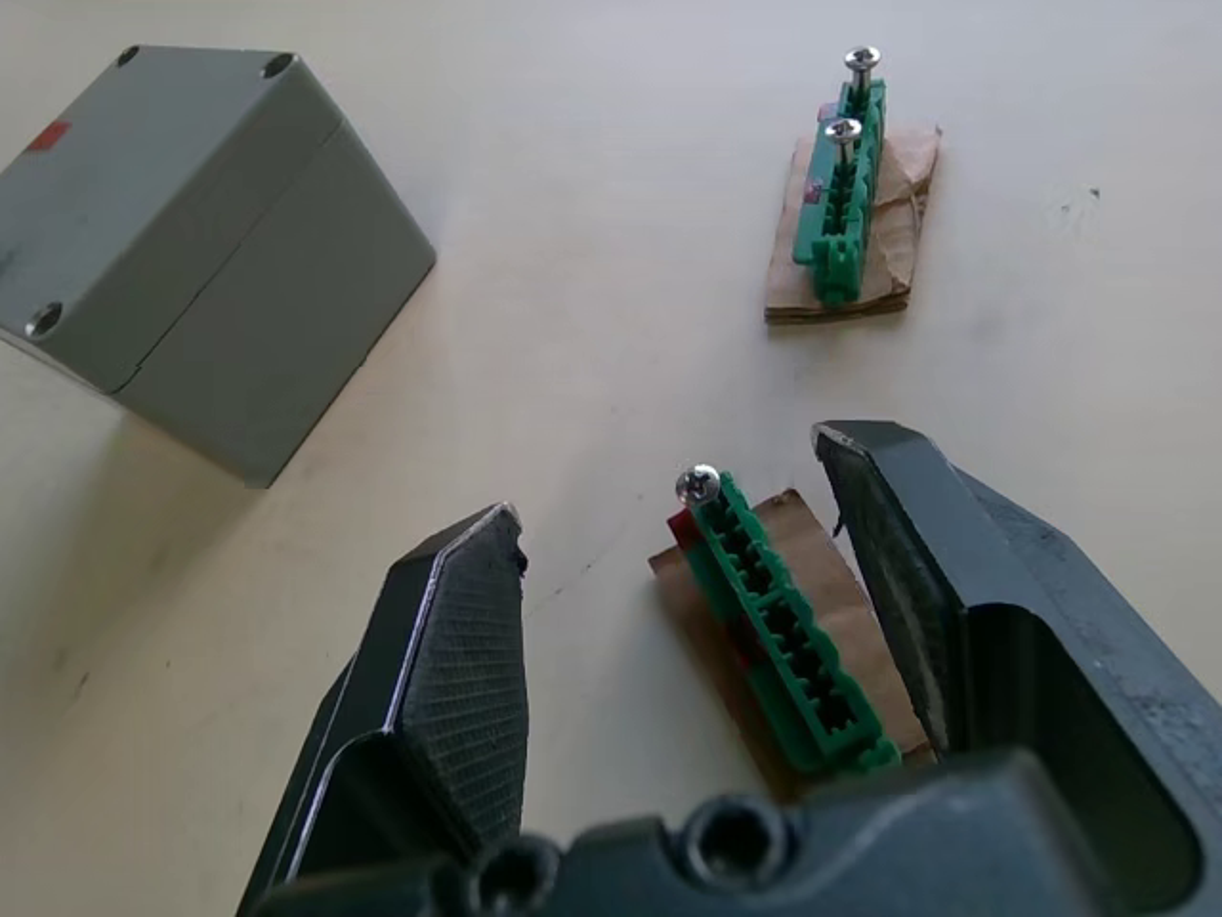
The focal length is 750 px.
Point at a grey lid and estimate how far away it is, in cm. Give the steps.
Position in the image: (146, 182)
Edge pixels: (15, 337), (250, 52)
Size in the image = √((250 − 15)² + (337 − 52)²) = 369 px
Real size ≈ 7.1 cm
Depth = focal length × real size / size in the image = 750 × 7.1 / 369 = 14.4 cm
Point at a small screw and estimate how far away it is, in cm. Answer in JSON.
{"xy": [697, 486], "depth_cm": 11.6}
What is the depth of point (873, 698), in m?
0.111
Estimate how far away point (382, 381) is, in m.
0.180
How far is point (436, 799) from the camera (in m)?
0.068
